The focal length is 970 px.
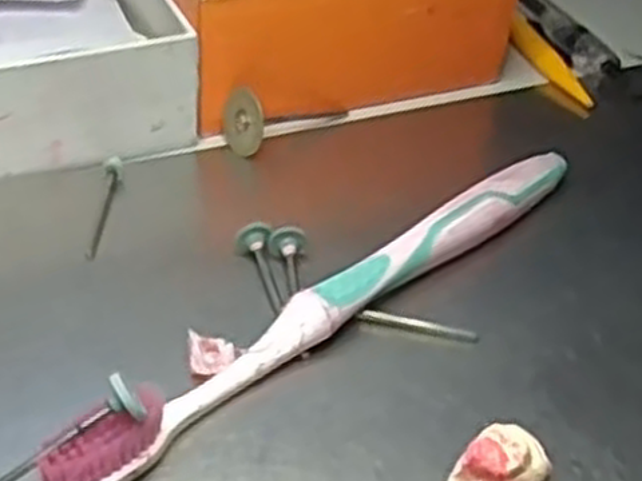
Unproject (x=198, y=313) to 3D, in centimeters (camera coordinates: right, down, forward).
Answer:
(-3.2, 1.9, 25.4)

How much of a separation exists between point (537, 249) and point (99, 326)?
12.6 cm

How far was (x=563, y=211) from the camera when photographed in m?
0.299

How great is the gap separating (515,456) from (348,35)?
0.183m

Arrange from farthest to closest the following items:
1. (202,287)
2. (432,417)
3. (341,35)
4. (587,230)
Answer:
1. (341,35)
2. (587,230)
3. (202,287)
4. (432,417)

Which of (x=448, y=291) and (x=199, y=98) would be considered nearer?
(x=448, y=291)

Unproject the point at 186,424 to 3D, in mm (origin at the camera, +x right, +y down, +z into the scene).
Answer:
(-30, 42, 220)

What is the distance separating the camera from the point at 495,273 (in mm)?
274

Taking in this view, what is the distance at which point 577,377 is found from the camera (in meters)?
0.246

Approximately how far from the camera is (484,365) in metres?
0.247

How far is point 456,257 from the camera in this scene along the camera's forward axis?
0.272 metres

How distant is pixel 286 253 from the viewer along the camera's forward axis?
0.878 ft

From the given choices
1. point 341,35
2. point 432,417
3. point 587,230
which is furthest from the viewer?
point 341,35

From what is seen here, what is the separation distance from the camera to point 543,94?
367mm

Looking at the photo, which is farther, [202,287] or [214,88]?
[214,88]

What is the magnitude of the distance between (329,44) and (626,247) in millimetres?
113

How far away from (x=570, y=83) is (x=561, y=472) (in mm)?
180

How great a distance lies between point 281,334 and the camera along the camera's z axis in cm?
23.9

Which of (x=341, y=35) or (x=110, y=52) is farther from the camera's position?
(x=341, y=35)

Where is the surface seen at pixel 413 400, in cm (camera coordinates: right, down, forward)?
(2.2, 3.8, 23.6)

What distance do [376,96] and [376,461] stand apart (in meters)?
0.158

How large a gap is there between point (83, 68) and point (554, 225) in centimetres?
14.7

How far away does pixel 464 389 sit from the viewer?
24.0 centimetres
